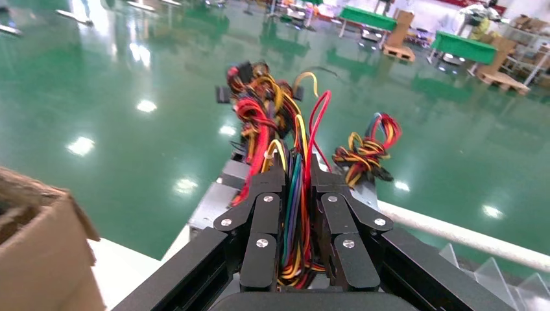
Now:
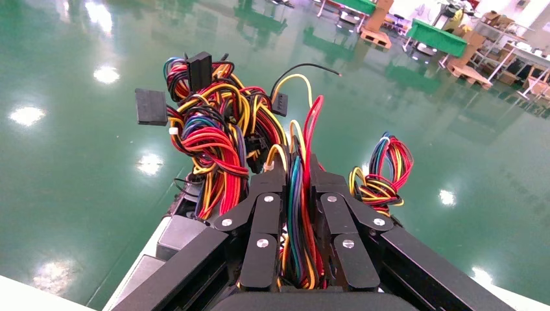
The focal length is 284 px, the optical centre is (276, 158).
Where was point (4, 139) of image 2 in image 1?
[71, 161]
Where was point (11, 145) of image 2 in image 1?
[76, 166]
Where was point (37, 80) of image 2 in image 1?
[95, 112]
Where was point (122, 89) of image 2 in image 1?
[162, 115]
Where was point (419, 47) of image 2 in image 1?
[446, 58]
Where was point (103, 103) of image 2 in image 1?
[148, 128]
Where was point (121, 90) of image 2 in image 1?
[162, 116]
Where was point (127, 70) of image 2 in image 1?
[166, 99]
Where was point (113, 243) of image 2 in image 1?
[159, 248]
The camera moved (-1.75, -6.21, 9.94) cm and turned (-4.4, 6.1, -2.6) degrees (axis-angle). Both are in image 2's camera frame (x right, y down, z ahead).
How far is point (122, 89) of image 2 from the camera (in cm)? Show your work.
In image 1: (162, 115)
Lens distortion: small
Without the rotation = (162, 115) rotated by (4.4, -6.1, 2.6) degrees = (126, 83)
Shift in y = 83 − 89 = -6 px, too small to triangulate
Depth by eye ≈ 182.8 cm
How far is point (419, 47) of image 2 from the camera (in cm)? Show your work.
In image 1: (446, 58)
Lens distortion: small
Without the rotation = (446, 58) rotated by (4.4, -6.1, 2.6) degrees = (416, 46)
Shift in x = 416 − 419 = -3 px, too small to triangulate
Depth by eye ≈ 538.3 cm
